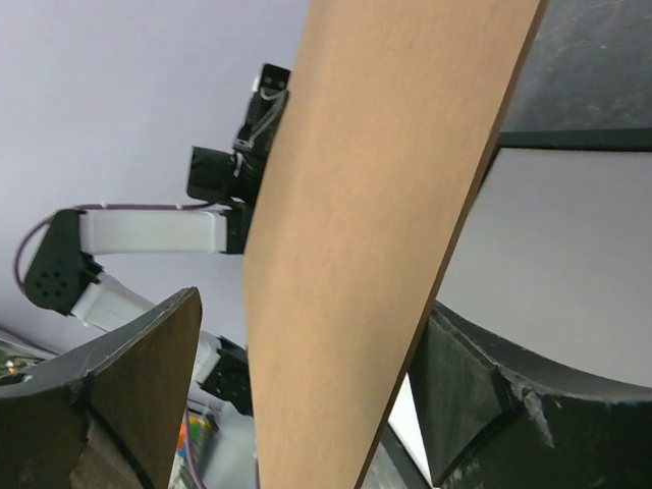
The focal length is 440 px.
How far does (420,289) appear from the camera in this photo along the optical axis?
0.109 metres

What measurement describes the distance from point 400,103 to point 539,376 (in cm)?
9.8

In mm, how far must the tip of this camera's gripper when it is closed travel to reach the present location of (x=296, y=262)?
98

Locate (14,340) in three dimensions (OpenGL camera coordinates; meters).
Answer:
(-0.600, -0.186, -0.812)

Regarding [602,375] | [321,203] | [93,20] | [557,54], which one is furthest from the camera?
[93,20]

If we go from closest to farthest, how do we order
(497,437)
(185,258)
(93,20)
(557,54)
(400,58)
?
(497,437)
(400,58)
(557,54)
(93,20)
(185,258)

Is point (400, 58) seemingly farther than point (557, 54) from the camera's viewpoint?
No

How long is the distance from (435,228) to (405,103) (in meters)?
0.053

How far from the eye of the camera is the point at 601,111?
390 mm

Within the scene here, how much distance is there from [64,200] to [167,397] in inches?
32.98

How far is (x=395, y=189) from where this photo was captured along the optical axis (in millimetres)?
133

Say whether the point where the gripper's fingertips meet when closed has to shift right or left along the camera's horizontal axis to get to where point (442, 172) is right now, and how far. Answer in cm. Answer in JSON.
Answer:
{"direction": "right", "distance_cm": 3.8}

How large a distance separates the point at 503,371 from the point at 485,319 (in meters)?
0.345

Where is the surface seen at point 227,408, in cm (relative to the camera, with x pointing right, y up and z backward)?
(-20.6, -34.2, -90.8)

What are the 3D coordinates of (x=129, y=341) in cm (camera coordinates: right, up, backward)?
(-4.2, -2.1, -9.2)

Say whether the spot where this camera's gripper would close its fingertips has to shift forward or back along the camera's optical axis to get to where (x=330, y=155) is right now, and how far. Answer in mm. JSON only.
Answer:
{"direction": "forward", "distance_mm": 76}

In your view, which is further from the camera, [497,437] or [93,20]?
[93,20]

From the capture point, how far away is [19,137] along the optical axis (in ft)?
2.471

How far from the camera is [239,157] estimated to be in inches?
22.25

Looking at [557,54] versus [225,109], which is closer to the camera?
[557,54]

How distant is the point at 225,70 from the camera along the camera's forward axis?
31.79 inches

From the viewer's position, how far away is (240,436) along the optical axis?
0.788m

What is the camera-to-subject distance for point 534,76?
49.7 centimetres

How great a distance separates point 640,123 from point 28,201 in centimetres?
90.6

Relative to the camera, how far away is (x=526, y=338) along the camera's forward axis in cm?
35.6

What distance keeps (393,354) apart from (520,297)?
0.992 feet

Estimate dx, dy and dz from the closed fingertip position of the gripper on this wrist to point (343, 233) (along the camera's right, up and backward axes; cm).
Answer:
(1.6, 2.2, -2.6)
